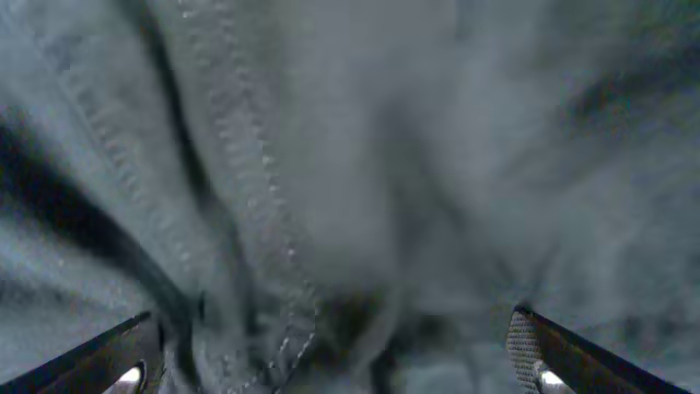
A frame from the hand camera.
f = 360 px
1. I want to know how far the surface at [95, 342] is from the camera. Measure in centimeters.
7.1 centimetres
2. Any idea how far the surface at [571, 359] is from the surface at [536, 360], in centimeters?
1.3 centimetres
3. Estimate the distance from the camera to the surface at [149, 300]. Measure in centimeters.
10.5 centimetres
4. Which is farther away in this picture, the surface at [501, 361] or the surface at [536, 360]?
the surface at [501, 361]
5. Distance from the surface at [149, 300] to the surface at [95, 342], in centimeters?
3.6 centimetres
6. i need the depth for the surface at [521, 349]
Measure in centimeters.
9.0 centimetres
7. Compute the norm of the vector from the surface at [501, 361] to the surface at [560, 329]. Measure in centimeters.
4.4 centimetres
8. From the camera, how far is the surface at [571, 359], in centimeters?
7.1 centimetres
